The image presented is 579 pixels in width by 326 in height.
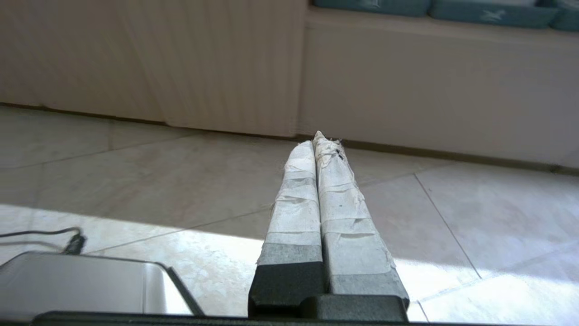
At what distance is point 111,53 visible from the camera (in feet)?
2.468

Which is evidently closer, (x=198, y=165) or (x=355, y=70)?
(x=355, y=70)

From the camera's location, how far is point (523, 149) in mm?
881

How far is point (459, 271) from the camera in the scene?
0.760m

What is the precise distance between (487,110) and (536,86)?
0.111 meters

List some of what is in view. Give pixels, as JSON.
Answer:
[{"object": "cable", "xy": [75, 243]}]

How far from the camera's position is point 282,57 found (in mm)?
705

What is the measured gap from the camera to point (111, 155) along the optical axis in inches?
36.47

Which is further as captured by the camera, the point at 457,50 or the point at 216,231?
the point at 216,231

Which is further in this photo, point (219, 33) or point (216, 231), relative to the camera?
point (216, 231)

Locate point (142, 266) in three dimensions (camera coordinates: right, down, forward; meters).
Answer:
(-0.256, 0.175, 0.499)

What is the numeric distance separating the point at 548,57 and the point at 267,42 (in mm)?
636

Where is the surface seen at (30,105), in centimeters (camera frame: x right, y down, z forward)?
(-87.4, -20.0, 96.6)

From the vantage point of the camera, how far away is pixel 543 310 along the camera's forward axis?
0.713 metres

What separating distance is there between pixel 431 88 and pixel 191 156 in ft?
2.385

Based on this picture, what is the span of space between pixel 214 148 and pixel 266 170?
0.194m

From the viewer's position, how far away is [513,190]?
90.7 centimetres

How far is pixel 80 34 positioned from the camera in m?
0.715
